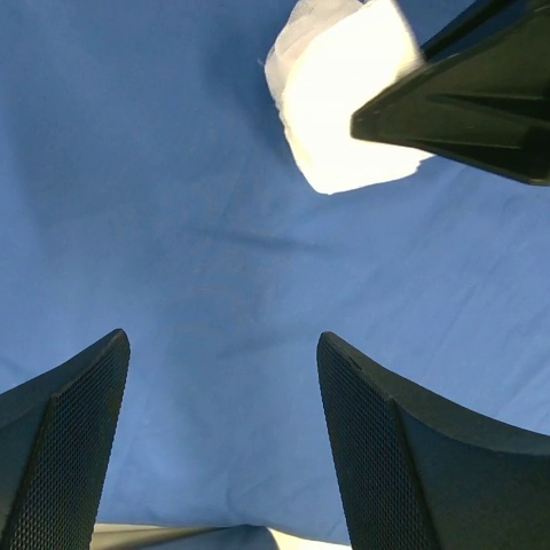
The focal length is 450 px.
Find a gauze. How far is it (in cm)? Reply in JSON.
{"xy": [344, 103], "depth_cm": 18.9}
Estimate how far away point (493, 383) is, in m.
0.330
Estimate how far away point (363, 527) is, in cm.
9.9
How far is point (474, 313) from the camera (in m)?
0.303
